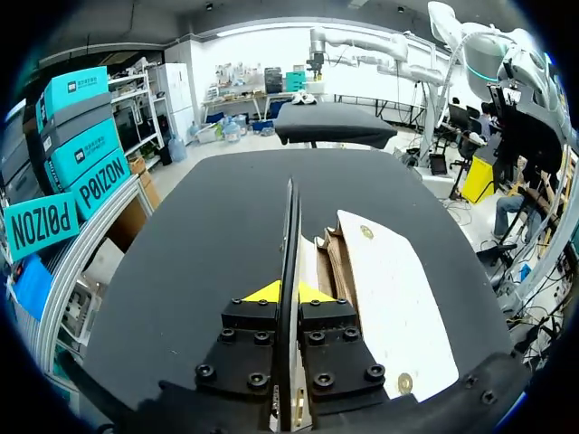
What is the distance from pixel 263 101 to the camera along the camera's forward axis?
3.70m

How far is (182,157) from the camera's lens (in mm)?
2910

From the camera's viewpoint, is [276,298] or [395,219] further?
[395,219]

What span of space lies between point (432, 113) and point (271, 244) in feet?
6.68

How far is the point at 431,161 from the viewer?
135.7cm

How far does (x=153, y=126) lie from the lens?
8.228ft

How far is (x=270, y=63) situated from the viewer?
3326 millimetres

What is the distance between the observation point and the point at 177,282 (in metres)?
0.25

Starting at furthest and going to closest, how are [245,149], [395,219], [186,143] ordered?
[186,143]
[245,149]
[395,219]

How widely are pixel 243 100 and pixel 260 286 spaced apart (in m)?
4.38

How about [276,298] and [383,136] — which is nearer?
[276,298]

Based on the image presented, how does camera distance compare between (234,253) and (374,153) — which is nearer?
(234,253)

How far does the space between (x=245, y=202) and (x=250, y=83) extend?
14.769 feet

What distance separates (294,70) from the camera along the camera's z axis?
3.38 m

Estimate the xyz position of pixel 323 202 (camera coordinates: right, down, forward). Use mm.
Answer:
(71, -26, 391)

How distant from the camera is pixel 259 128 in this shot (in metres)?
3.62

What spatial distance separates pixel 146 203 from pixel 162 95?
324.2cm

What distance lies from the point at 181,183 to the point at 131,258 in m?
0.29

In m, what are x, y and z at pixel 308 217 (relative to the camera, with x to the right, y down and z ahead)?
(0.035, 0.003, 0.358)

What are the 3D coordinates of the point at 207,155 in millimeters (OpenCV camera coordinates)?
(-1387, -1035, 2946)

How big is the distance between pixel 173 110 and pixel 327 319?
4.08m

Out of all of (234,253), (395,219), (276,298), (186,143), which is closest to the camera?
(276,298)

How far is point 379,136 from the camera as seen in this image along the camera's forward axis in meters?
0.92
